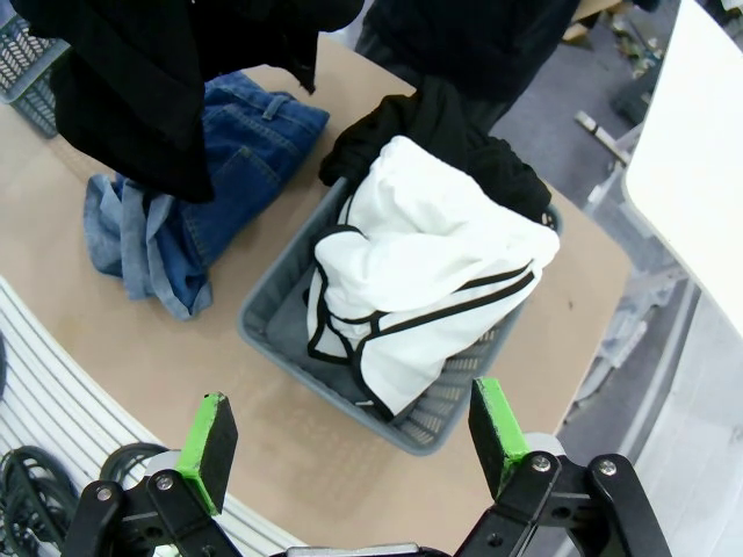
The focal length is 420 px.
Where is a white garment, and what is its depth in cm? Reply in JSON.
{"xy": [424, 263], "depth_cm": 37.9}
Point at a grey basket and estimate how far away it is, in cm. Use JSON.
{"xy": [424, 428], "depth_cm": 41.6}
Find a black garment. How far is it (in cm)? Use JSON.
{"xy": [430, 116], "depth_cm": 40.7}
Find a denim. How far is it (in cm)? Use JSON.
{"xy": [151, 238], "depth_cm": 40.7}
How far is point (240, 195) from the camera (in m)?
0.469
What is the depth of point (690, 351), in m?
1.485
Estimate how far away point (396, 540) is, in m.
0.456
